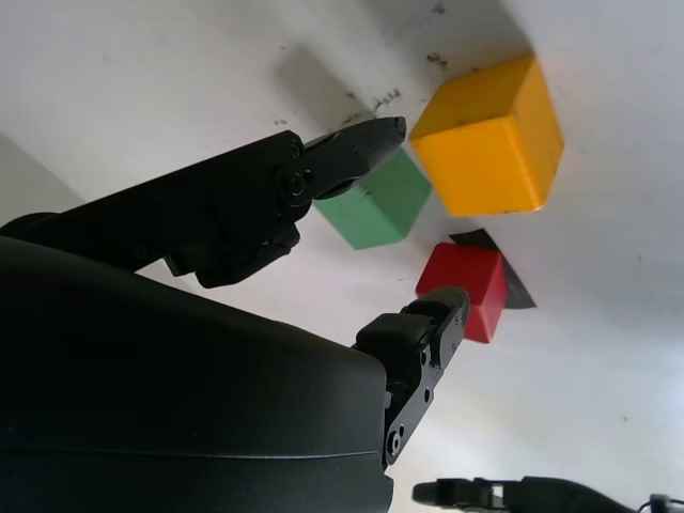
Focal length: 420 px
Distance (the point at (657,290), the green block at (379,204)): 17.2 cm.
camera range to the green block at (379,204): 23.8 cm.
viewer distance to the point at (657,290): 24.6 cm.
sensor-to-point at (231,53) distance: 25.8 cm.
depth gap the point at (141,102) vs the point at (397,110): 10.8 cm.
farthest of the point at (205,133) and the point at (305,80): The point at (205,133).
straight-line distance the point at (518,371) to the point at (205,133): 34.7 cm.
